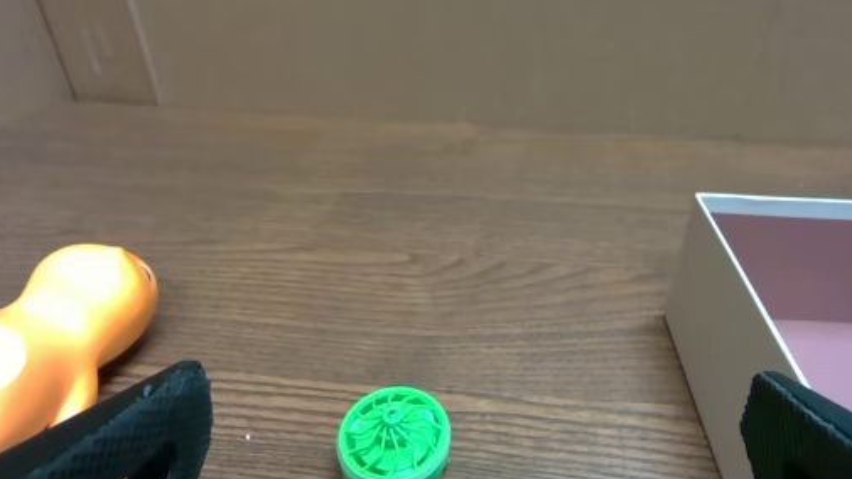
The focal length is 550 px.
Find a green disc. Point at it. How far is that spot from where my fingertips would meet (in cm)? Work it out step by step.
Where the fingertips would meet: pixel (477, 389), depth: about 9.5 cm
Green disc: pixel (395, 437), depth: about 24.2 cm
Forward = object depth - fingertip depth = 24.2 - 9.5 = 14.7 cm
Right of the fingertips: about -3.8 cm
Down from the fingertips: about 7.4 cm
Distance = sqrt(forward^2 + right^2 + down^2) = sqrt(14.7^2 + (-3.8)^2 + 7.4^2) = 16.9 cm
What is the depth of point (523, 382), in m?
0.304
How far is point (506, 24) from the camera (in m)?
0.553
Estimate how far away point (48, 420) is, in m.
0.237
